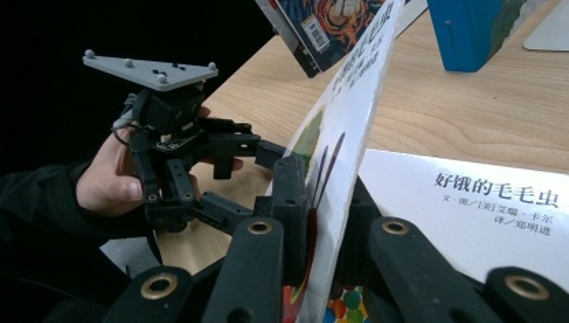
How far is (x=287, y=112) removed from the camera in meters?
0.363

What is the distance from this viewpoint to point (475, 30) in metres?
0.218

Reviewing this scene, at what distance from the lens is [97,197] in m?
0.260

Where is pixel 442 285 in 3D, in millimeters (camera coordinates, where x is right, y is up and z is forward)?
(27, -21, 51)

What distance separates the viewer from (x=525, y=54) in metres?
0.224

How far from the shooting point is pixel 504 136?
0.632 ft

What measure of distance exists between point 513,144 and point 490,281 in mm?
172

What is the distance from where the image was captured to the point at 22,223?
0.292 m

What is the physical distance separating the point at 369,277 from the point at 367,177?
0.144m

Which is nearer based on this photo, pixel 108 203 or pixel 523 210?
pixel 523 210

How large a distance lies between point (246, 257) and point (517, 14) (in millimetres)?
297

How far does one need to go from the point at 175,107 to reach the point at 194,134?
0.124 feet

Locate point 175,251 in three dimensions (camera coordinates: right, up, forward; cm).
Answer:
(-11.5, -9.5, 31.4)

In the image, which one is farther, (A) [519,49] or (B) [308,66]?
(B) [308,66]

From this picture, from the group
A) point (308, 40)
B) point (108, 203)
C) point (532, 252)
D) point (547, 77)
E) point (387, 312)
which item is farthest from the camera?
point (308, 40)

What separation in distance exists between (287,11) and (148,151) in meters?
0.227

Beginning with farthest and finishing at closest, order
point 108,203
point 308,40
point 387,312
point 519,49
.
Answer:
point 308,40, point 108,203, point 519,49, point 387,312

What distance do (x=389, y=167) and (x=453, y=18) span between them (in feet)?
0.401

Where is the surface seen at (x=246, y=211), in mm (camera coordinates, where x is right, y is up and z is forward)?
(-25, -33, 196)

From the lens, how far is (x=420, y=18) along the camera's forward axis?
335mm

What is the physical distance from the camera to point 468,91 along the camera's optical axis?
0.231 meters

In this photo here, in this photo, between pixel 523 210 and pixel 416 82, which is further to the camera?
pixel 416 82

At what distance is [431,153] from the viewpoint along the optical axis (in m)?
0.214
